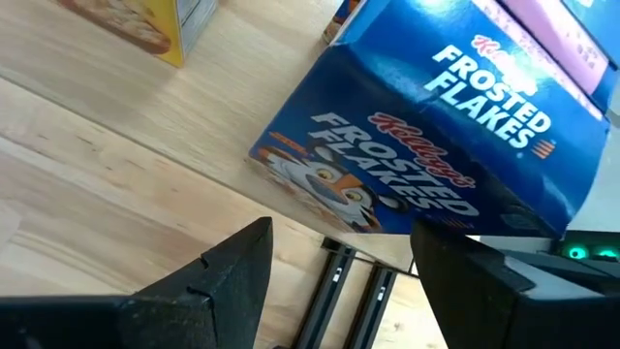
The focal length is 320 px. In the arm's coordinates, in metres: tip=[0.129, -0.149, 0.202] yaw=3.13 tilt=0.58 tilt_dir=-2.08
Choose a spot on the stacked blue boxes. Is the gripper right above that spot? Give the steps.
Stacked blue boxes: at (437, 126)
Spot straight below the gripper: (295, 224)
Gap right in the image ≈ -0.004 m
Gap up in the image ≈ 0.020 m
Image right, in the arm's axes = (cos(yaw), sin(yaw)) = (cos(3.13), sin(3.13)) = (-1.000, 0.012)
Image up, in the arm's axes = (-sin(yaw), cos(yaw)) = (-0.012, -1.000)
Move = gap right · image right + gap up · image up = -0.004 · (-1.000, 0.012) + 0.020 · (-0.012, -1.000) = (0.004, -0.020) m
Goal = tip + move = (0.129, -0.149) + (0.004, -0.020) = (0.133, -0.169) m
Length of the move = √(0.004² + (-0.020)²) = 0.02040 m
Lined up (within 0.02 m)? 0.02040 ≥ 0.02, so no
